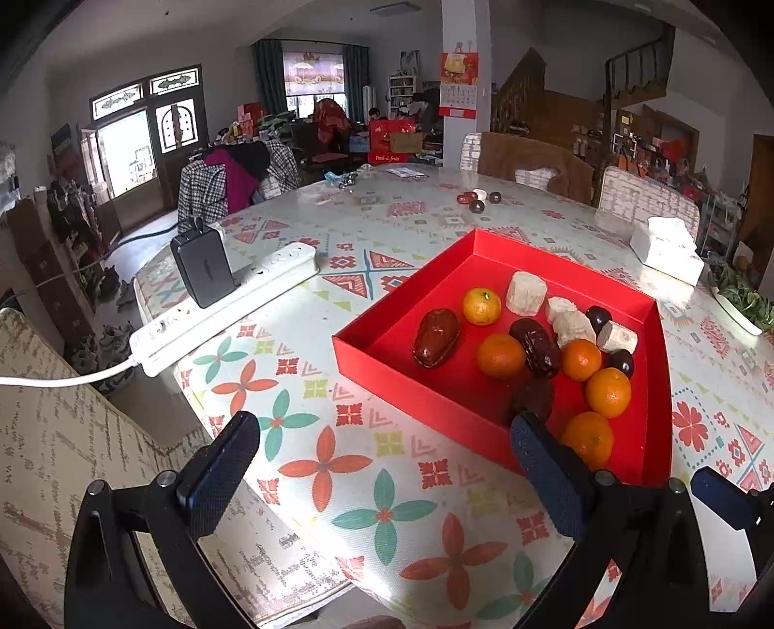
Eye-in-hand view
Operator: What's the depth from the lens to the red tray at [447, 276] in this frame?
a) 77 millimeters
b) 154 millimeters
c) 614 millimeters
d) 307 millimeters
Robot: d)
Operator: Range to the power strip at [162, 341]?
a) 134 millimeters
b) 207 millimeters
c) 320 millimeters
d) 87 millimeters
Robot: b)
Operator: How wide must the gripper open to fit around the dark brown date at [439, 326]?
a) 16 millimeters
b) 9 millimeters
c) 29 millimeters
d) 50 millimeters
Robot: c)
